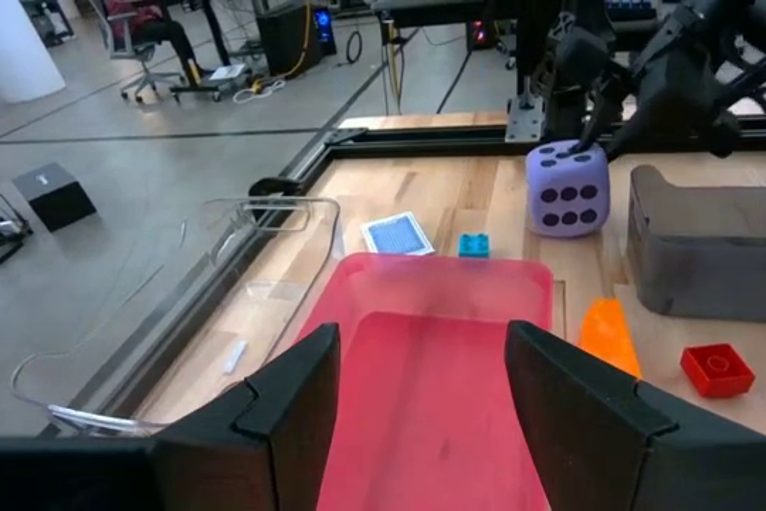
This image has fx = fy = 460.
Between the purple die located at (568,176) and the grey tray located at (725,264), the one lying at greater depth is the purple die.
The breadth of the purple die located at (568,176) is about 3.1 inches.
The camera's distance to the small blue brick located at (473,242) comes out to 19.3 inches.
